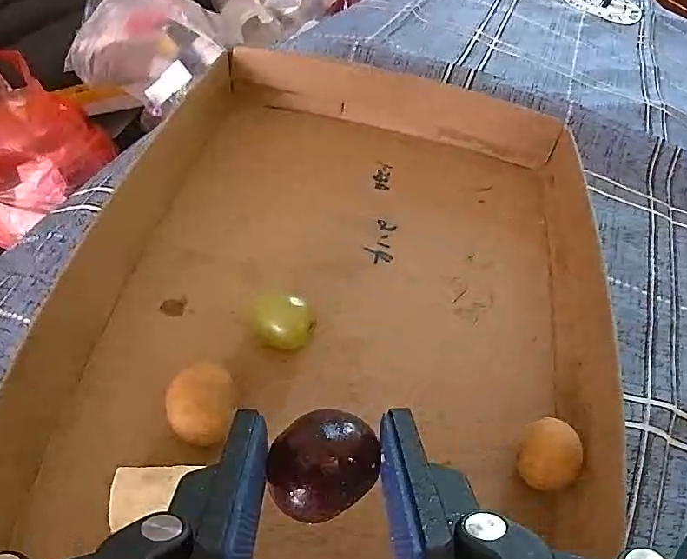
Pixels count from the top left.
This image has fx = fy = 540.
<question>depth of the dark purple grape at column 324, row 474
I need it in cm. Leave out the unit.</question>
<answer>11.4</answer>
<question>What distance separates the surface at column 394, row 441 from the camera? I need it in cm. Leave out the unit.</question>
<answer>10.8</answer>
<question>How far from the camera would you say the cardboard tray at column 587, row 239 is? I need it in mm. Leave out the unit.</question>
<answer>237</answer>
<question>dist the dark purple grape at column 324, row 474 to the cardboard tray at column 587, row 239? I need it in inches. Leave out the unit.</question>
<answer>7.2</answer>
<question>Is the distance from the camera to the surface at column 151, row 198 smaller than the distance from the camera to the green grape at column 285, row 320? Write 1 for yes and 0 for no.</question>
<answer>0</answer>
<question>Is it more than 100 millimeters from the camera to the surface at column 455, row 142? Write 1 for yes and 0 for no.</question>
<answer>1</answer>
